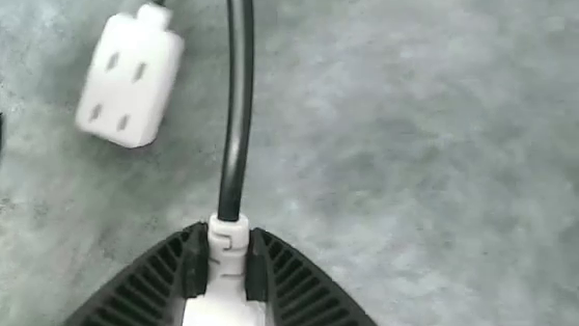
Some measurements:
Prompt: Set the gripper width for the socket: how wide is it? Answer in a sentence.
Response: Width-wise, the socket comes in at 1.3 in.

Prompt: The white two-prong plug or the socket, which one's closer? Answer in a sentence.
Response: Comparing the socket with the white two-prong plug, the nearer to the camera is the white two-prong plug.

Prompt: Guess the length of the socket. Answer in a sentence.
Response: Based on the photo, the length of the socket is estimated at 2.3 in.

